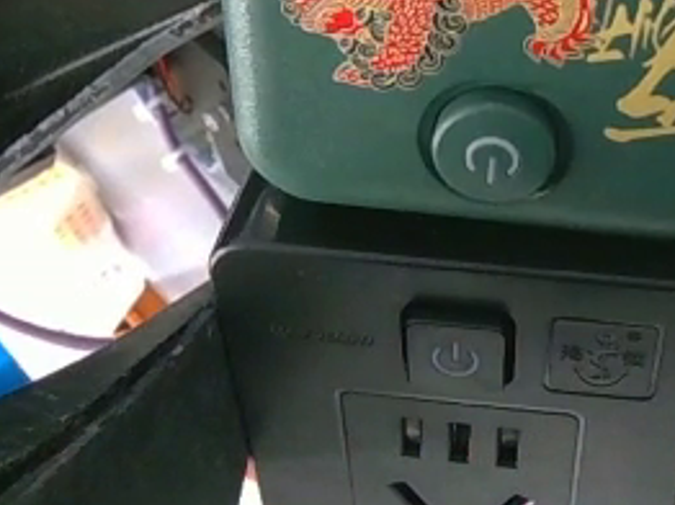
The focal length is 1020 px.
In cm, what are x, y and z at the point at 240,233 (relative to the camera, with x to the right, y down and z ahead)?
(-1.1, -0.2, 11.9)

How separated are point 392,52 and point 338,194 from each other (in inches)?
0.76

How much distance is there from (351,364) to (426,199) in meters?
0.027

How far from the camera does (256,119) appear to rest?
0.106 m

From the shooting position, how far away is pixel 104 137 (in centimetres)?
78.9

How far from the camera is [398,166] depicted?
0.105 m

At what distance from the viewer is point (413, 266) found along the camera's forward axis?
0.113m

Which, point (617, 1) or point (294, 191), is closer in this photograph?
point (617, 1)

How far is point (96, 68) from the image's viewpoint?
15.7 cm

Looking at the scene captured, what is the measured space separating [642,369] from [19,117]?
0.105 m

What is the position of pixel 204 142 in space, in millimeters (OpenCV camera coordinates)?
(-67, -58, 541)

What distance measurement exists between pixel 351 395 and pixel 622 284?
0.038 meters

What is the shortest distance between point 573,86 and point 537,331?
0.033 m

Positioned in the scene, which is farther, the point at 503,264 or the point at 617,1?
the point at 503,264

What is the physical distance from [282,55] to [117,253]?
2.982 ft

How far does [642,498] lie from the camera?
12.7 centimetres

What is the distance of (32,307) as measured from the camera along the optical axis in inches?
37.70

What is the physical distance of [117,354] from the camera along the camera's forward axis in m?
0.115

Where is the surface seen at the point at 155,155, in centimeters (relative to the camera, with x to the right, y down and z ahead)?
(-11.7, -6.5, 69.4)

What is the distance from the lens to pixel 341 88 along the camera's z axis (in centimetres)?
10.0
